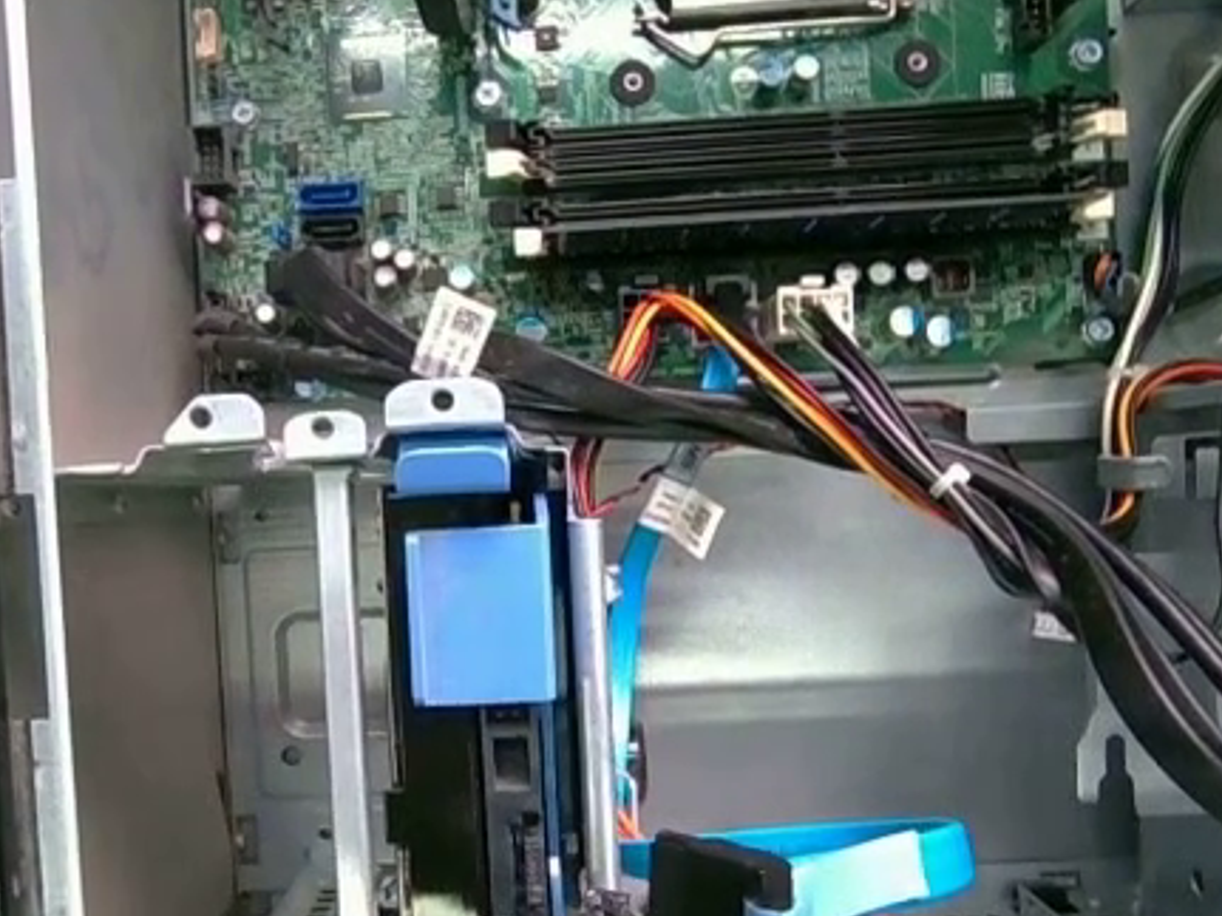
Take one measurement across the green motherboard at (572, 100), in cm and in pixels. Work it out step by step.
Physical span ≈ 23.9 cm
Endpoints: (194, 100), (1107, 100)
Apparent span = 1107 - 194 = 913 px
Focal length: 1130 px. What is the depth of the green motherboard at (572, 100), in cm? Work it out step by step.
Depth = focal length * physical span / apparent span = 1130 * 23.9 / 913 = 29.6 cm
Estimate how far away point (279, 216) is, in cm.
30.5
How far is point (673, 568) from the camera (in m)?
0.321
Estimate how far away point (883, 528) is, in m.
0.318
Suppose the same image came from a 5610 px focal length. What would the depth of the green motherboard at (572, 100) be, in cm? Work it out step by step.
Depth = focal length * physical span / apparent span = 5610 * 23.9 / 913 = 146.9 cm
